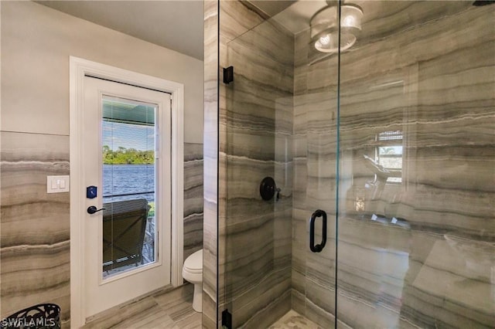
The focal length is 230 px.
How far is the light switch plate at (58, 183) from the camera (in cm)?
166.6
